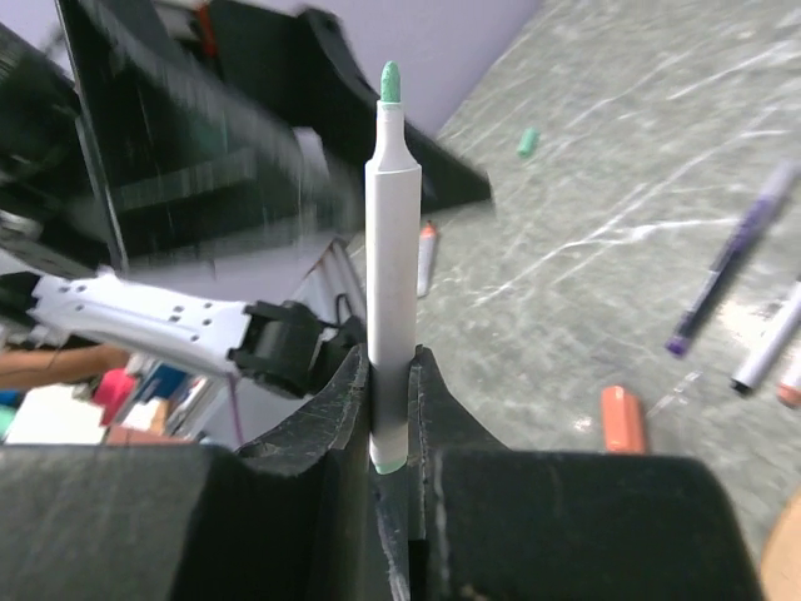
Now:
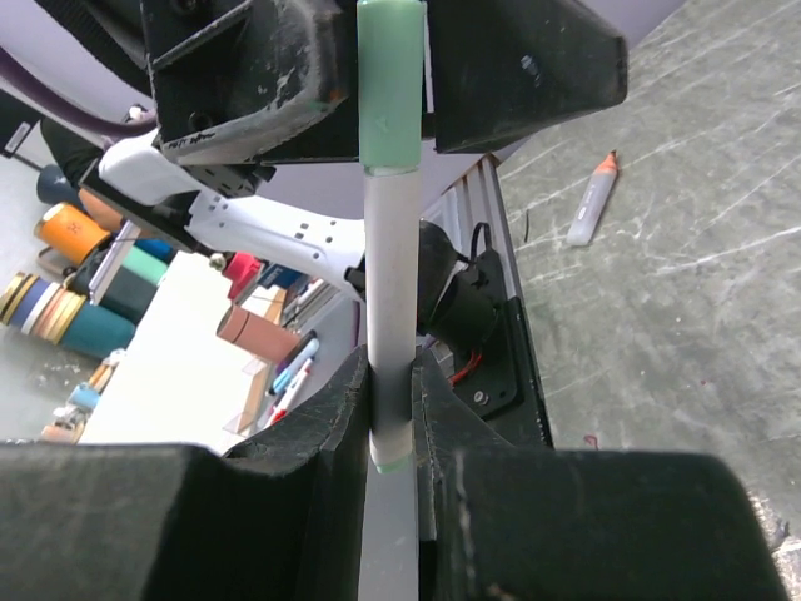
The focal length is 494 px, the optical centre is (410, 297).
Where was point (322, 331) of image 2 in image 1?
[211, 429]
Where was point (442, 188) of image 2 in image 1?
[304, 273]
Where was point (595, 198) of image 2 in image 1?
[424, 257]
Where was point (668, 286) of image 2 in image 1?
[485, 311]
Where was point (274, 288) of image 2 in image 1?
[153, 402]
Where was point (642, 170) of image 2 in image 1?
[453, 231]
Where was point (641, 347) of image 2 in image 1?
[475, 361]
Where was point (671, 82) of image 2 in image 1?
hidden
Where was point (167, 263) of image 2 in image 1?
[15, 407]
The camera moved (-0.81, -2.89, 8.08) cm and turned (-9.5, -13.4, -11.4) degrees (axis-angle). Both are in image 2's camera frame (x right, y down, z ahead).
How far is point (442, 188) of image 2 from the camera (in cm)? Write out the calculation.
Match in image 1: (304, 273)
Lens distortion: small
Without the rotation = (304, 273) rotated by (9.5, 13.4, 11.4) degrees = (435, 182)
Disparity in x = 435 − 442 = -7 px, too small to triangulate
Depth by eye ≈ 72.7 cm
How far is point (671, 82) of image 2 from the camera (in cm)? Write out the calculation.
Match in image 1: hidden, so can't triangulate
Depth by eye ≈ 46.7 cm
